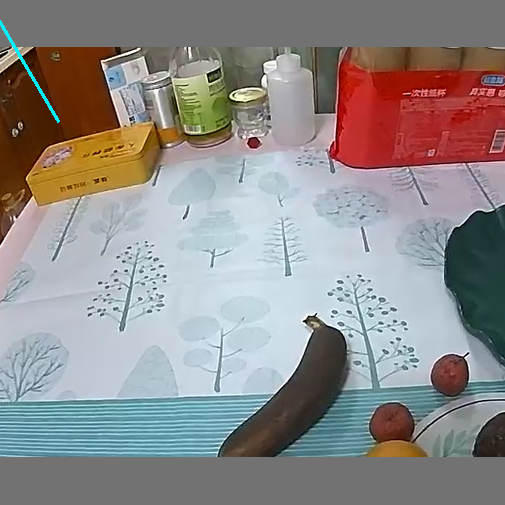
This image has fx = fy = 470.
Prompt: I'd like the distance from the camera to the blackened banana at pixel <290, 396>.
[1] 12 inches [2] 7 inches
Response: 1

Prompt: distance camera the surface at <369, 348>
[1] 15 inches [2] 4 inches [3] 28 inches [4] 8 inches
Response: 1

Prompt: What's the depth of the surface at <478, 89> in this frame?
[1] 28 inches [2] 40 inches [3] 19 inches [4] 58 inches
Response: 3

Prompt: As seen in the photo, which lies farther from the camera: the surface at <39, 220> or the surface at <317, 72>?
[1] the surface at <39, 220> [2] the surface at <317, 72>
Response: 2

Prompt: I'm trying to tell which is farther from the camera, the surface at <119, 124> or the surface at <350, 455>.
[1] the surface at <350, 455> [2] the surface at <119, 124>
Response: 2

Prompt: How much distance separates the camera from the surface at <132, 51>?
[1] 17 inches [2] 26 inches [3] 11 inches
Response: 2

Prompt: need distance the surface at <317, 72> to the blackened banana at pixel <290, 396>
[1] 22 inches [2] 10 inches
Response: 1

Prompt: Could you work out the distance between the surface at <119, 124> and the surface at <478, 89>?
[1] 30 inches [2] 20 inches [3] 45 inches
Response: 2

